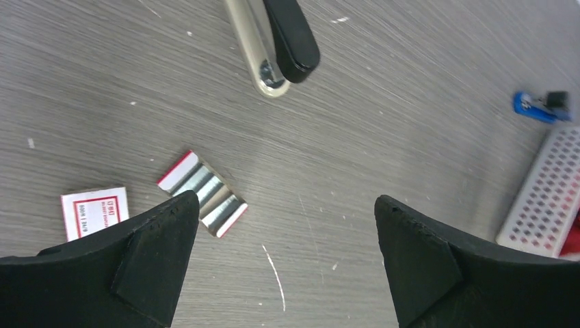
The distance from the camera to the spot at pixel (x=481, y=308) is 6.7 cm.
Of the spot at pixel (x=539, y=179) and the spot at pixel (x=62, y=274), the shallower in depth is the spot at pixel (x=62, y=274).
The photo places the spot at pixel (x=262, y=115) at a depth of 27.7 cm.
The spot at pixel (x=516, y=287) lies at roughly 5.7 cm from the camera.
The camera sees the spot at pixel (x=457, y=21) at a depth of 40.6 cm.
